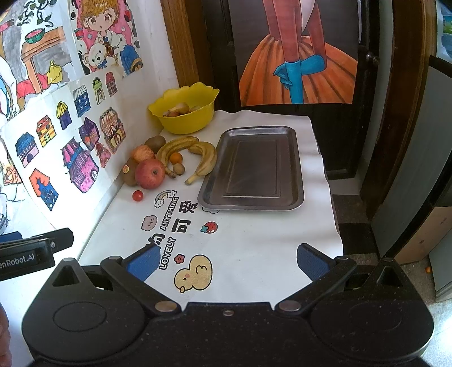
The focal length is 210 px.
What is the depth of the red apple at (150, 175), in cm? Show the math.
Physical size: about 6.9 cm
Edges: (150, 158), (150, 189)
Size in the image = 189 - 158 = 31 px
Depth = focal length * physical size / size in the image = 210 * 6.9 / 31 = 46.7 cm
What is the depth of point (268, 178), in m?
0.451
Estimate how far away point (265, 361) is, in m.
0.036
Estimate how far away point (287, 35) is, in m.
0.687
